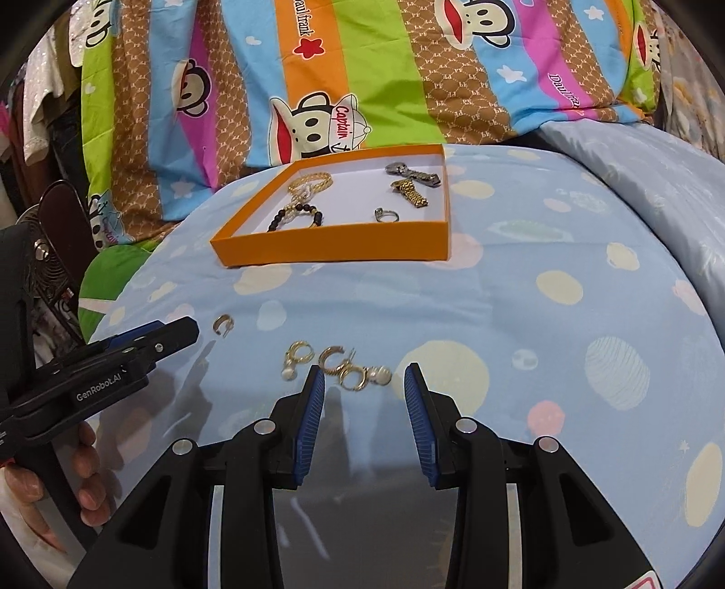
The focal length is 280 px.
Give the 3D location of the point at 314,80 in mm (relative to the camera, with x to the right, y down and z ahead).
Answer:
(-104, -467, 441)

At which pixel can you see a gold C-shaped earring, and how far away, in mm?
(222,325), 196 mm

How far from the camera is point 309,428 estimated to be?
86 mm

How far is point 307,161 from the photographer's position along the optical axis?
35.9 cm

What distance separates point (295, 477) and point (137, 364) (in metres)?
0.099

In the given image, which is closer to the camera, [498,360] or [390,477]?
[390,477]

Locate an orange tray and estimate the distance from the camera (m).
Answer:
[326, 249], 0.209 m

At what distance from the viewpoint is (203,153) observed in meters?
0.558

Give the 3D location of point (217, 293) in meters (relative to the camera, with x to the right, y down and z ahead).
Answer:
(-0.131, -0.010, 0.227)

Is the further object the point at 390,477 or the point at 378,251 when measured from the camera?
the point at 378,251

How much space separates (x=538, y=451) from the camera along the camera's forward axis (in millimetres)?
61

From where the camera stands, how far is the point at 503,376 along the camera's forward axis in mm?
126

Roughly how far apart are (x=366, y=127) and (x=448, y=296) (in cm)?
47.1

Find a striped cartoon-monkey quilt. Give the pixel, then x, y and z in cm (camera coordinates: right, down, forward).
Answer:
(362, 82), at (-0.3, -44.7, 43.7)

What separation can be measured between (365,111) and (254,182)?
261mm

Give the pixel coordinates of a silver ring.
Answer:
(387, 215)

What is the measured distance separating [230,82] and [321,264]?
64.5 centimetres

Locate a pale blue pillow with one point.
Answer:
(658, 181)

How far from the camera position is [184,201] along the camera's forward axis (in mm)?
566

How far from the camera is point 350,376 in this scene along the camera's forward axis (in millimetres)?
146

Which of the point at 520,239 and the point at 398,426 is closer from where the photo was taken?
the point at 398,426

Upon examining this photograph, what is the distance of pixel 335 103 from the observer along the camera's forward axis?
46.7 centimetres
